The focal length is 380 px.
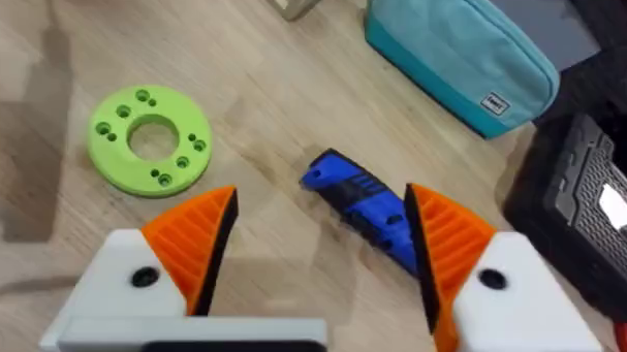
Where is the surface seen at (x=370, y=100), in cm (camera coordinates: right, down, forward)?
(6.1, -8.1, 40.6)

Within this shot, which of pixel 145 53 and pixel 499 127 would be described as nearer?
pixel 145 53

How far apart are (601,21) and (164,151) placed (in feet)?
4.685

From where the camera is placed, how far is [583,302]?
0.484 meters

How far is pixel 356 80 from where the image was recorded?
0.404 metres

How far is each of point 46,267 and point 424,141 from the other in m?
0.366

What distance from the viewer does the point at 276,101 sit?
359 millimetres

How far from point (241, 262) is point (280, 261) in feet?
0.114

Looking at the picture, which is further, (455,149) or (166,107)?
(455,149)

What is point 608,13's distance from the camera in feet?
3.947

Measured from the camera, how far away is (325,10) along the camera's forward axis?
406 mm

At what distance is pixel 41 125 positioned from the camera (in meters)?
0.276

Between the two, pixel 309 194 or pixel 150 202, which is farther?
pixel 309 194

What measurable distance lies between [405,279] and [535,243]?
0.191 m

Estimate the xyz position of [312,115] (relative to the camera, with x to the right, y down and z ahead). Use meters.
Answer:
(-0.001, -0.060, 0.373)

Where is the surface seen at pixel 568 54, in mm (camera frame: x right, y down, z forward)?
(751, -360, 1112)

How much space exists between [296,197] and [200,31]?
175mm

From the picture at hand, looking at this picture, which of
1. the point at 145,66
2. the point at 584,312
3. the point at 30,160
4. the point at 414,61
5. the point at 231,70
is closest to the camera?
the point at 30,160

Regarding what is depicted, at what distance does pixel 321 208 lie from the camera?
1.171 feet

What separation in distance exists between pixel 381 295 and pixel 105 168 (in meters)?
0.264

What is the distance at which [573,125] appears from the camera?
455 millimetres

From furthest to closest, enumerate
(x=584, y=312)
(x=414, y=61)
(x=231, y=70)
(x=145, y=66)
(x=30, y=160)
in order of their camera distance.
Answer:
(x=584, y=312)
(x=414, y=61)
(x=231, y=70)
(x=145, y=66)
(x=30, y=160)

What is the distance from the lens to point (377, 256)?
14.65 inches
